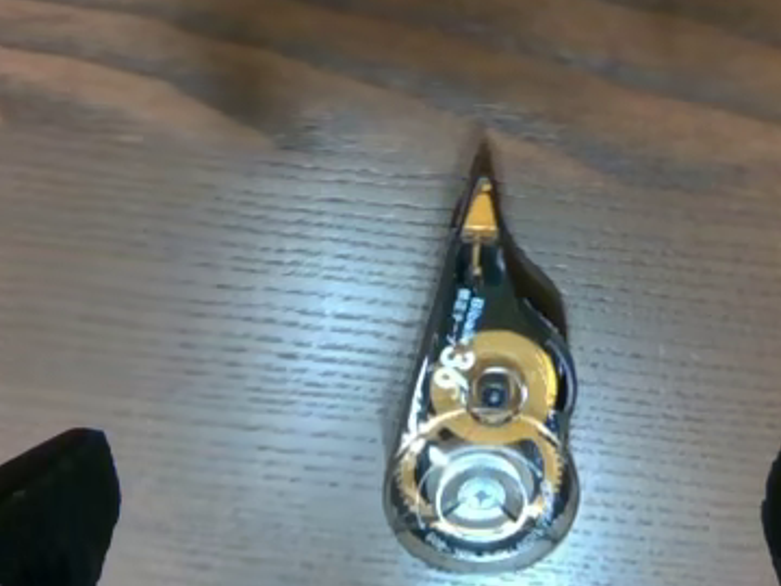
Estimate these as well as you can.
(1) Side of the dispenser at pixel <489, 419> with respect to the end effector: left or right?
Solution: right
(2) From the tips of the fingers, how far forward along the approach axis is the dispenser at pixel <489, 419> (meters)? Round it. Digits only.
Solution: 0.05
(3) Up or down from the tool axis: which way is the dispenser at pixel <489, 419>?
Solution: down
